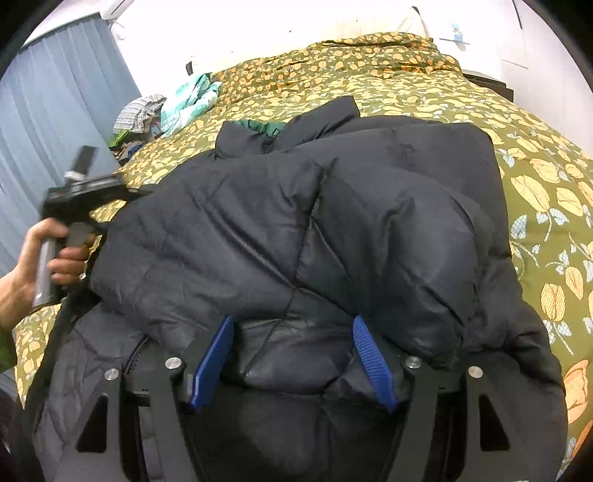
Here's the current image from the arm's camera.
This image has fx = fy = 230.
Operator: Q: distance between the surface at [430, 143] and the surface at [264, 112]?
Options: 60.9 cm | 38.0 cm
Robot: 60.9 cm
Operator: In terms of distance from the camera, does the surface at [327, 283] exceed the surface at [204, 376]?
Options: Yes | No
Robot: Yes
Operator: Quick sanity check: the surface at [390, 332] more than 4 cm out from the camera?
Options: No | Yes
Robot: Yes
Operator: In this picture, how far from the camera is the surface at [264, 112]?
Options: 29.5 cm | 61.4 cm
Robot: 61.4 cm
